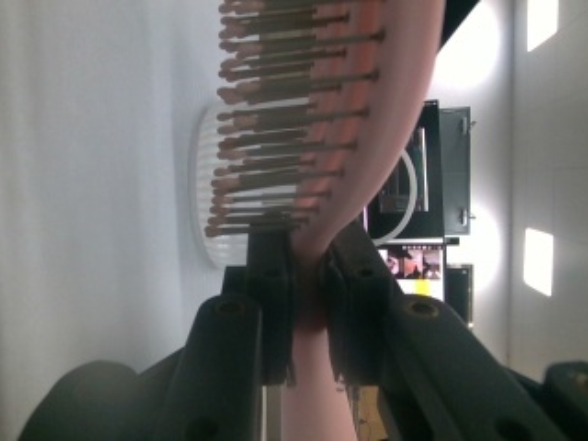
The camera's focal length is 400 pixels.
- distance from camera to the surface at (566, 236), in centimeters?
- 316.2 cm from the camera.
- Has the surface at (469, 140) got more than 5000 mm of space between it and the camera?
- no
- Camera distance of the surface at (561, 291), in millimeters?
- 3242 mm from the camera.
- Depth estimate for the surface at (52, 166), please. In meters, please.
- The surface at (52, 166) sits about 0.130 m away.
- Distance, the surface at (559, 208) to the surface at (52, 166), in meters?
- It's about 3.761 m.
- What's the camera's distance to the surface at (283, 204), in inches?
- It's about 3.3 in away.
